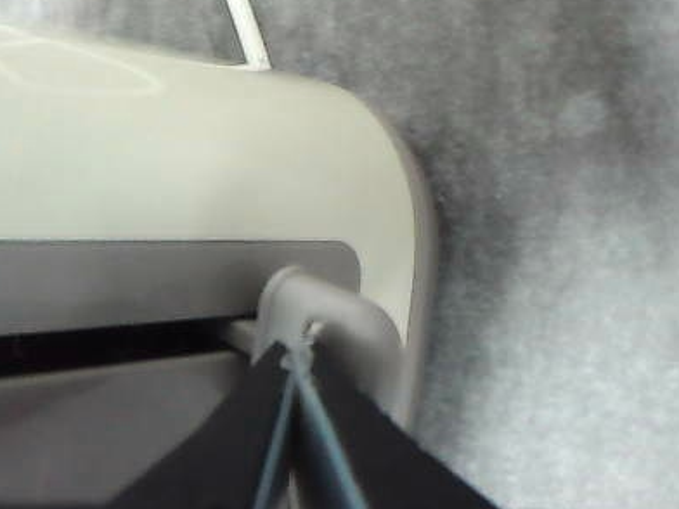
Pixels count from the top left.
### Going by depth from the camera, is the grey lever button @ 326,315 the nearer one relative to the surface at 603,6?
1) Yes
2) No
1) Yes

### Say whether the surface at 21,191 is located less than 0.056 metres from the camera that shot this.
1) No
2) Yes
1) No

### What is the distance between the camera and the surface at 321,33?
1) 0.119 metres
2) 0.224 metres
2) 0.224 metres

